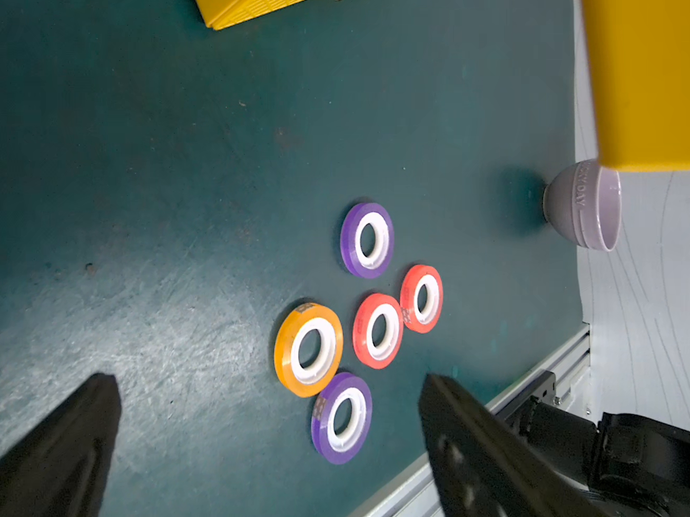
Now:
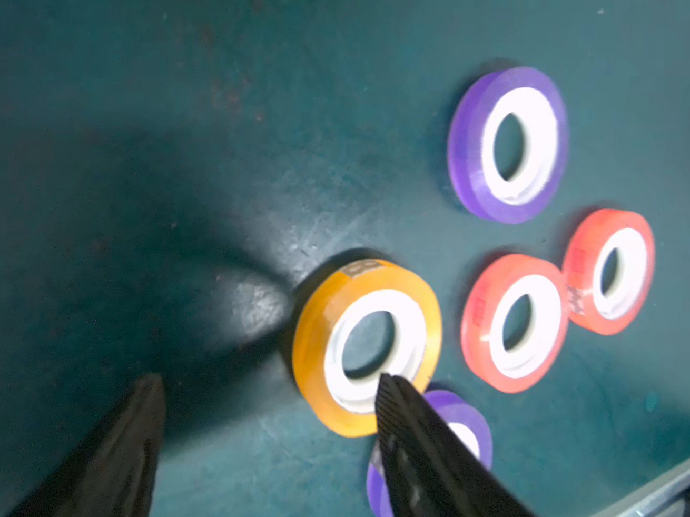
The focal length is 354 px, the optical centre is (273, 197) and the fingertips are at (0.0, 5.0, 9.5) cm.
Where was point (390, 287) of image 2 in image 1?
[318, 316]
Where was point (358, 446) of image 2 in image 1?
[306, 407]
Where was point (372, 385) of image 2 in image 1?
[313, 370]
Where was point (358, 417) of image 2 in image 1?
[307, 386]
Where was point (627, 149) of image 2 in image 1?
[424, 233]
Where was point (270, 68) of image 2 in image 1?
[262, 216]
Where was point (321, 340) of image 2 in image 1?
[288, 348]
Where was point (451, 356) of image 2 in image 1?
[348, 352]
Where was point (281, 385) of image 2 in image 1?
[269, 374]
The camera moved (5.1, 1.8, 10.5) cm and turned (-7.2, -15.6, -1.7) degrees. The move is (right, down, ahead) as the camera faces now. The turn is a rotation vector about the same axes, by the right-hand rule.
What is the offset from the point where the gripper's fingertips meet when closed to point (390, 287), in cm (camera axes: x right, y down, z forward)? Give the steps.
Same point in image 1: (318, 316)
Lens distortion: small
With the camera's turn undone = (318, 316) rotated by (7.2, 15.6, 1.7) degrees = (416, 278)
Parallax in x = 416 - 390 = 26 px
Pixels from centre = 416 - 273 = 143 px
Depth = (focal length * move right - pixels from centre * move ahead) / parallax = (354 * 5.1 - 143 * 10.5) / 26 = (1805.4 - 1501.5) / 26 = 303.9 / 26 = 11.7 cm
Right of the camera ~ 3.8 cm
Down from the camera ~ 2.8 cm
Offset = (right, down, depth) - fingertips = (3.8, 2.8, 11.7) - (0.0, 5.0, 9.5) = (3.8, -2.2, 2.2) cm
Between the fingers? no
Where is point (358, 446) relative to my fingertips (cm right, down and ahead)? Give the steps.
Same point in image 1: (306, 407)
Lens distortion: small
With the camera's turn undone = (306, 407) rotated by (7.2, 15.6, 1.7) degrees = (397, 363)
Parallax in y = 363 - 446 = -83 px
Pixels from centre = 363 - 197 = 166 px
Depth = (focal length * move down - pixels from centre * move ahead) / parallax = (354 * 1.8 - 166 * 10.5) / (-83) = (637.2 - 1743) / (-83) = -1105.8 / (-83) = 13.3 cm
Right of the camera ~ 3.2 cm
Down from the camera ~ 8.8 cm
Offset = (right, down, depth) - fingertips = (3.2, 8.8, 13.3) - (0.0, 5.0, 9.5) = (3.2, 3.8, 3.8) cm
Between the fingers? no
